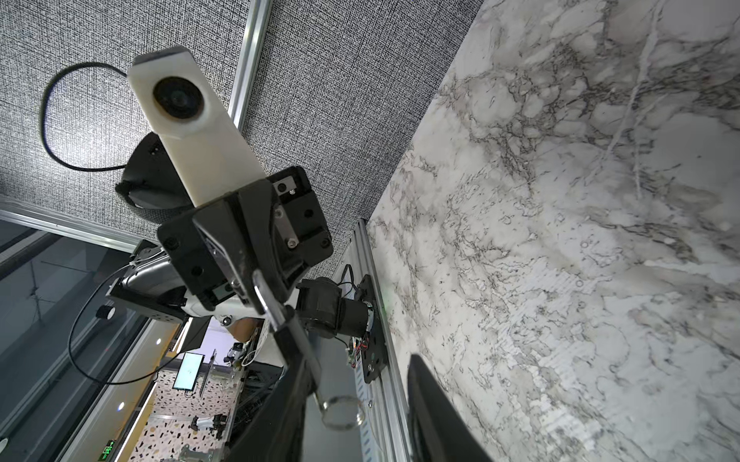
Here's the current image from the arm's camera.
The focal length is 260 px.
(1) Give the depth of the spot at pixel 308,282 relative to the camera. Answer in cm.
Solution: 46.2 centimetres
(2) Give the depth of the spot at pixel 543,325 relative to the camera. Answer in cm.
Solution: 22.3 centimetres
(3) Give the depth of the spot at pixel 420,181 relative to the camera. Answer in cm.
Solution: 50.7 centimetres
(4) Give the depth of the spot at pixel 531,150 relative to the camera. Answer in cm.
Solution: 29.1 centimetres
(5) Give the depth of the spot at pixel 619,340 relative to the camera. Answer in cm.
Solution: 17.8 centimetres
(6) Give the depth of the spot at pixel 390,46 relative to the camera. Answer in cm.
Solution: 57.8 centimetres
